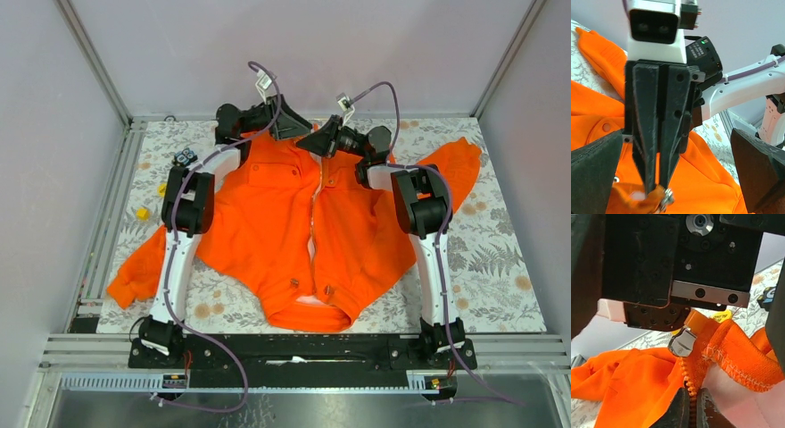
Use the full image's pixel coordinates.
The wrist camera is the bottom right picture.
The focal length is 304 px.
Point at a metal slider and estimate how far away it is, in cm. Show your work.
Location: (683, 342)
Opposite edges: (673, 353), (693, 333)
Apparent span = sqrt((693 - 673)**2 + (353 - 333)**2) = 28 px
Physical span ~ 1.3 cm
Depth = focal length * physical span / apparent span = 304 * 1.3 / 28 = 14.1 cm
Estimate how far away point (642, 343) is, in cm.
67.1
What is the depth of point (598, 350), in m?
0.834
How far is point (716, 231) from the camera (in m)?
0.171
